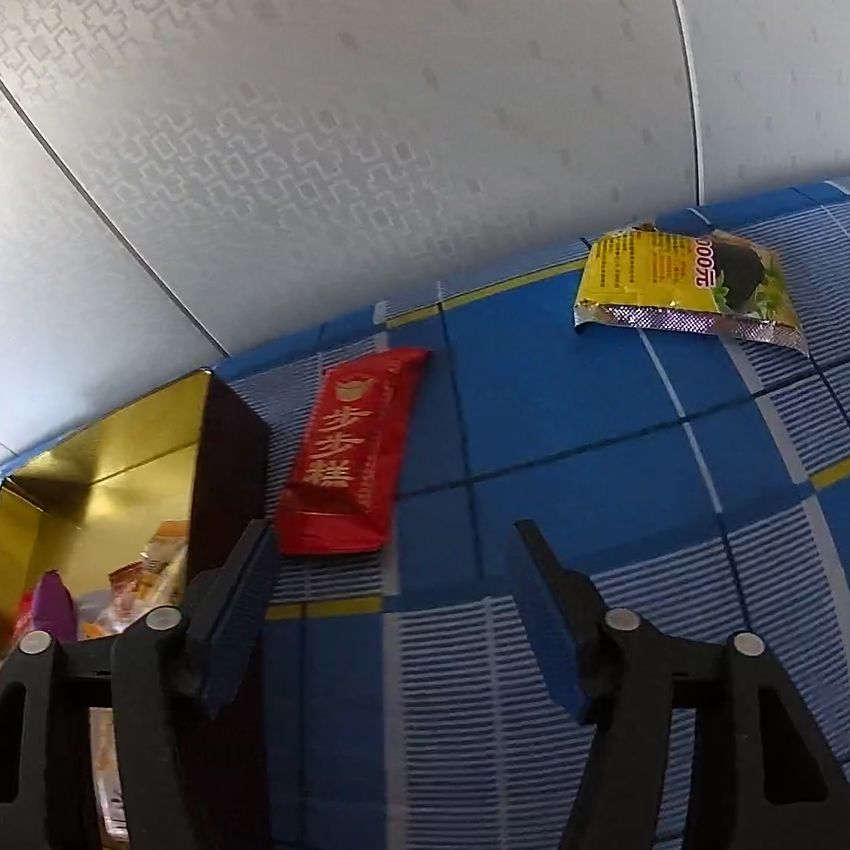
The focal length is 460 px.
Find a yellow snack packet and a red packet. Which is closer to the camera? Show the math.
Yellow snack packet: pixel (721, 283), depth ~ 16.4 cm
Red packet: pixel (336, 501), depth ~ 20.0 cm
Compare the depths: 16.4 < 20.0
Answer: yellow snack packet
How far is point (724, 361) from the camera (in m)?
0.169
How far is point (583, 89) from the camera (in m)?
0.212
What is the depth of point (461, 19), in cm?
18.4
